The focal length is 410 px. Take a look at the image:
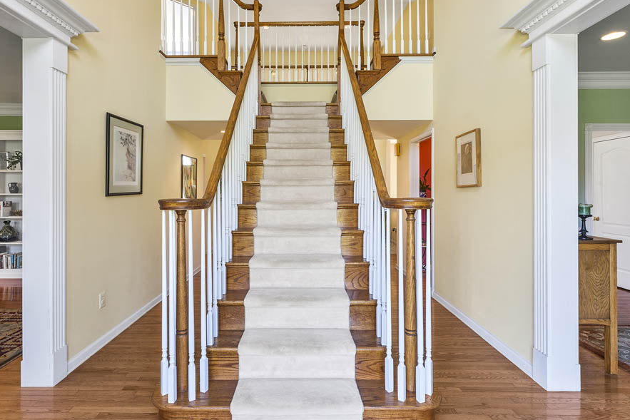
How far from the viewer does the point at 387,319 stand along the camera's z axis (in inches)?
89.1

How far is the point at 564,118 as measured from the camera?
2523 millimetres

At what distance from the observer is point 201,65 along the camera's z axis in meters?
4.50

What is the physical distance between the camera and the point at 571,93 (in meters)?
2.52

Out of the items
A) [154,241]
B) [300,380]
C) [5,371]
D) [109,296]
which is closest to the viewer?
[300,380]

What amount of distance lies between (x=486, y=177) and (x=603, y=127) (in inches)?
101

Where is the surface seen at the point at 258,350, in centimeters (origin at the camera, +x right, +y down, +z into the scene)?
(-31, 76, 230)

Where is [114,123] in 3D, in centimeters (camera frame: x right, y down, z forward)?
(-163, -71, 323)

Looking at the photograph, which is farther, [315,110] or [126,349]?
[315,110]

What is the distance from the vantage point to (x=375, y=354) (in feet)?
7.66

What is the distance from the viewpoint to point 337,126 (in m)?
4.71

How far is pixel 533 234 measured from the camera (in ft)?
8.95

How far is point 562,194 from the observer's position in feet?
8.40

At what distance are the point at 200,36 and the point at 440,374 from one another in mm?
6332

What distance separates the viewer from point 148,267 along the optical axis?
414cm

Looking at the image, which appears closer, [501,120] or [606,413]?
[606,413]

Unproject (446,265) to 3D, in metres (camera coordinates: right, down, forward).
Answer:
(1.33, 0.56, 4.31)

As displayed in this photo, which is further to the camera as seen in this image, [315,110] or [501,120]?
[315,110]

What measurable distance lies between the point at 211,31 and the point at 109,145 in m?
4.57

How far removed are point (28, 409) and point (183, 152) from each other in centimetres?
344

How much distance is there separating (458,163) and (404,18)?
14.9ft

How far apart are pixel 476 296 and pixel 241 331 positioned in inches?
82.0

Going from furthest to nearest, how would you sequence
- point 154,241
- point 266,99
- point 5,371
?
point 266,99
point 154,241
point 5,371
